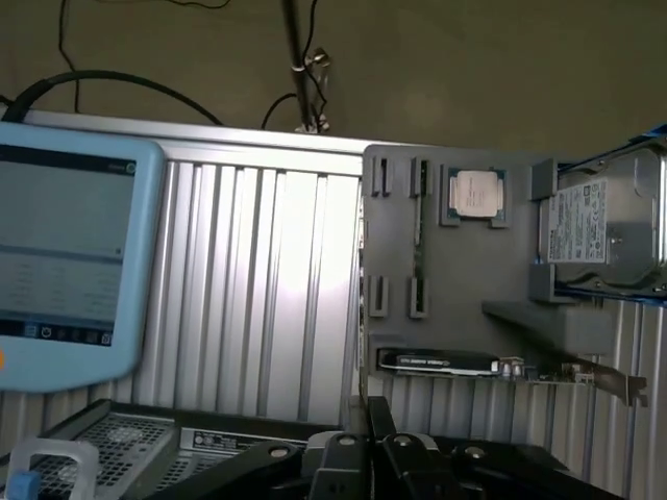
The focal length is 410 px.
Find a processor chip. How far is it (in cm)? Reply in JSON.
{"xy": [478, 194], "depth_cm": 37.8}
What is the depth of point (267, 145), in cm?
39.4
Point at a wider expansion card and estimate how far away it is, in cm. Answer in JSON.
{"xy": [490, 365], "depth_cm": 31.3}
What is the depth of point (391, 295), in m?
0.39
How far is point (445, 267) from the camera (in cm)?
38.9
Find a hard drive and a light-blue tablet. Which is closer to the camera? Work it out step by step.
Hard drive: pixel (603, 221), depth ≈ 29.5 cm
Light-blue tablet: pixel (68, 261), depth ≈ 35.5 cm
Depths: 29.5 < 35.5
Answer: hard drive
